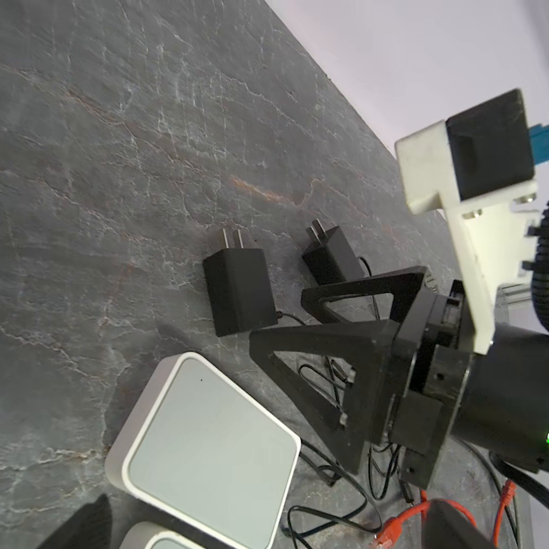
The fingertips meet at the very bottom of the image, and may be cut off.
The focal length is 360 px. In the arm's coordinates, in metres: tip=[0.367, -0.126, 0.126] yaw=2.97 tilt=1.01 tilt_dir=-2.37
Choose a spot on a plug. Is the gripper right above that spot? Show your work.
Plug: pixel (239, 290)
Going straight down, the gripper lands at: (94, 487)
Error right in the picture ≈ 0.064 m
Error up in the picture ≈ 0.100 m
Picture right, in the arm's axes = (cos(yaw), sin(yaw)) = (cos(2.97), sin(2.97)) = (-0.985, 0.171)
Picture up, in the arm's axes = (-sin(yaw), cos(yaw)) = (-0.171, -0.985)
Move = error right × picture right + error up × picture up = 0.064 × (-0.985, 0.171) + 0.100 × (-0.171, -0.985) = (-0.080, -0.088) m
New position = tip + move = (0.367, -0.126) + (-0.080, -0.088) = (0.287, -0.214) m
Distance to move = √((-0.080)² + (-0.088)²) = 0.119 m
Lined up (within 0.02 m)? 0.119 ≥ 0.02, so no
